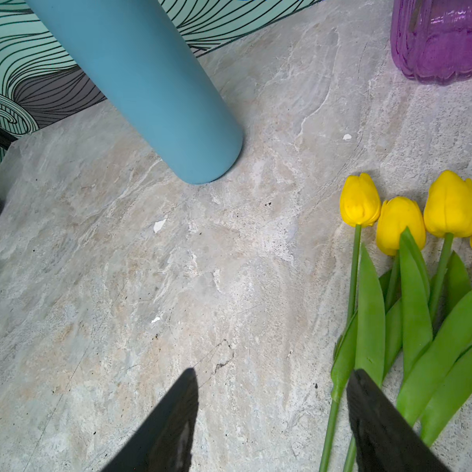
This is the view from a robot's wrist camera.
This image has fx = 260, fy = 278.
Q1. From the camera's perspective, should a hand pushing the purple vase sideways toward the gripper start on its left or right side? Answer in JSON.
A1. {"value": "right"}

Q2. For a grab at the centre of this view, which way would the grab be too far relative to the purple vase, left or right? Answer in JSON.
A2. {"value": "left"}

